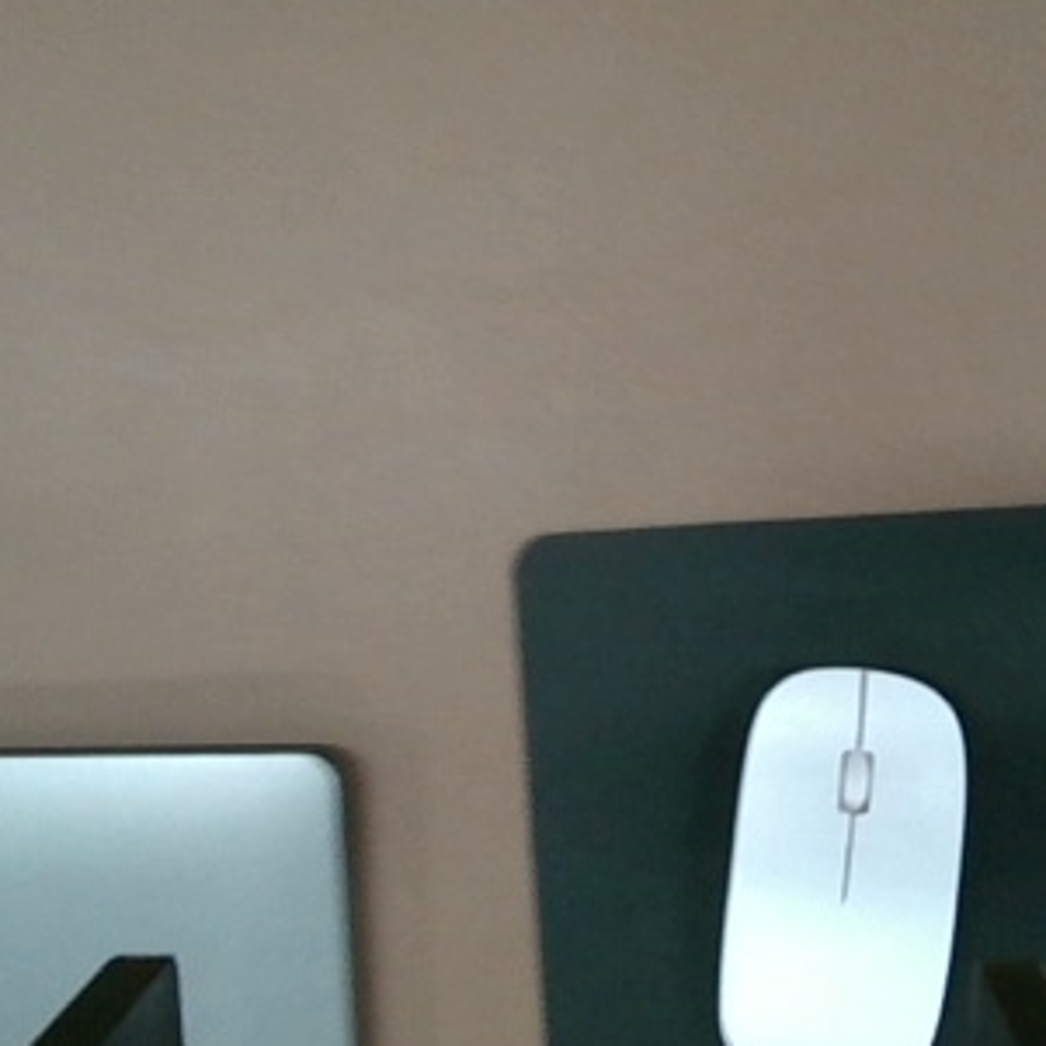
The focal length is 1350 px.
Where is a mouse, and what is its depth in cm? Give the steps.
Pixel: (839, 922)
Edge pixels: (732, 867), (956, 892)
Size in pixels = √((956 - 732)² + (892 - 867)²) = 225 px
Actual size ≈ 5.8 cm
Distance from the camera = focal length × actual size / size in pixels = 1350 × 5.8 / 225 = 34.8 cm
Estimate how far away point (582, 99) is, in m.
0.358
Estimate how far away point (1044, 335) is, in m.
0.354
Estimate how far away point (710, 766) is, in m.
0.365
